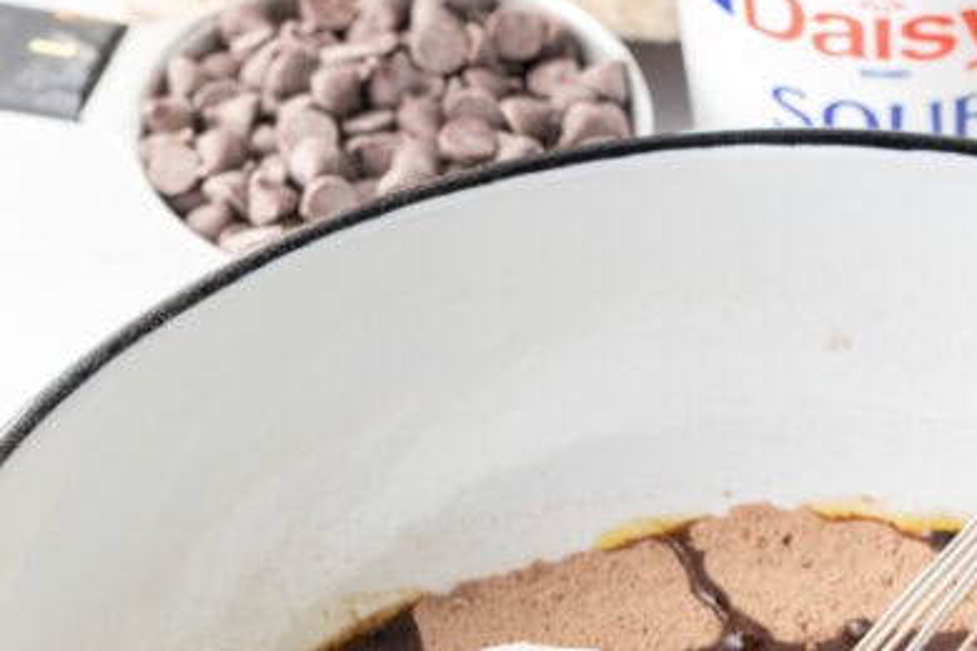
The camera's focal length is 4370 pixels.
the bowl of chocolate chips at pixel (374, 93) depth (from camera): 880 millimetres
the small white bowl at pixel (276, 3) depth (from camera): 898 millimetres
the spot at (732, 181) depth (from camera): 811 millimetres
the spot at (113, 13) depth (from camera): 926 millimetres
the spot at (740, 276) depth (from camera): 826 millimetres
the spot at (151, 492) depth (from camera): 785 millimetres
the bowl of chocolate chips at pixel (374, 93) to the small white bowl at pixel (276, 3) dist: 35 millimetres
